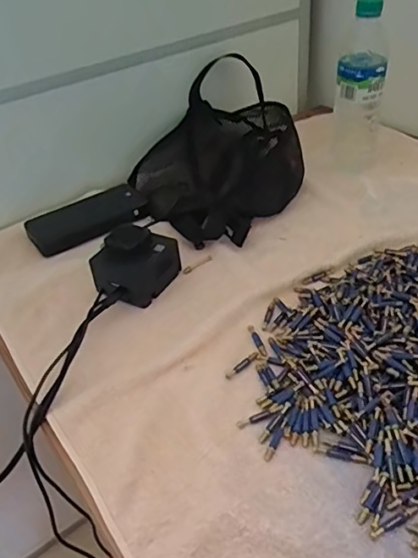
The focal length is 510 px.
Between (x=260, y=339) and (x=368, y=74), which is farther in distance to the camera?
(x=368, y=74)

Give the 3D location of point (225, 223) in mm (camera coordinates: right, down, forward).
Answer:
(20, -67, 619)

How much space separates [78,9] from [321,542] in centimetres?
52.1

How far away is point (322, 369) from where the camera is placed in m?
0.448

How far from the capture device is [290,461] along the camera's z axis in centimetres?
40.0

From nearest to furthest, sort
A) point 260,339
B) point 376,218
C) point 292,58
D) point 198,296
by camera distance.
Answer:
point 260,339, point 198,296, point 376,218, point 292,58

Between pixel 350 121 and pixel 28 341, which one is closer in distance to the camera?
pixel 28 341

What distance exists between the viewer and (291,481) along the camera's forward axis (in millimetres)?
386

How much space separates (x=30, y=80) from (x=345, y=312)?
451 mm

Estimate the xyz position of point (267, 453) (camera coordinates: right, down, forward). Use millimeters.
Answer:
(46, 137, 404)

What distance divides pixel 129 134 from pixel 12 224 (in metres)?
0.245

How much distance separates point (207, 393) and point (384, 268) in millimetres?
240

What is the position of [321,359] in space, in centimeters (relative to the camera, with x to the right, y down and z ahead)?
(10.1, 7.2, 45.7)

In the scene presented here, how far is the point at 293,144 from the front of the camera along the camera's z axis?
26.43 inches

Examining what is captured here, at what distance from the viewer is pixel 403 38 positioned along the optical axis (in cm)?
74.8

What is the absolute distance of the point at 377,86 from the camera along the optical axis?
2.186 feet

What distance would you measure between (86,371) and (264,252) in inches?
9.87

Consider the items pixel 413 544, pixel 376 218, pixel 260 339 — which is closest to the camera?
pixel 413 544

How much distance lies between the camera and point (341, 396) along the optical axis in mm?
430

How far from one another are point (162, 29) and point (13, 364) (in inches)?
18.59

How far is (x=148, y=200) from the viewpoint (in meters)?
0.690

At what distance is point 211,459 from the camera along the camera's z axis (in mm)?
403
